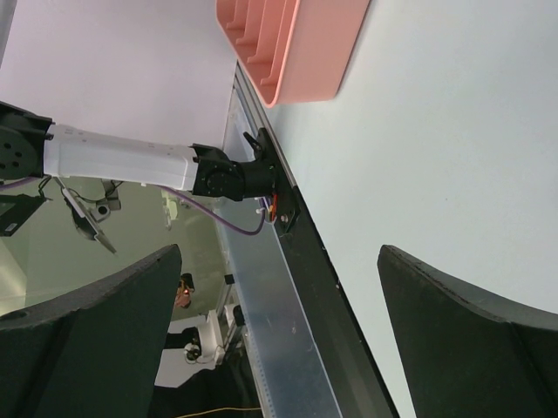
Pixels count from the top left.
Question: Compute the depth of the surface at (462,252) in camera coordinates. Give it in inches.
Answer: 10.5 inches

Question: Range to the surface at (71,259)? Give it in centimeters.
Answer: 188.0 centimeters

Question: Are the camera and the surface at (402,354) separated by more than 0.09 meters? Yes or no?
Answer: Yes

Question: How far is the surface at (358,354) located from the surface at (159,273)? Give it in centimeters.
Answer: 36.1 centimeters

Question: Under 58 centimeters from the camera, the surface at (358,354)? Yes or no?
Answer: Yes

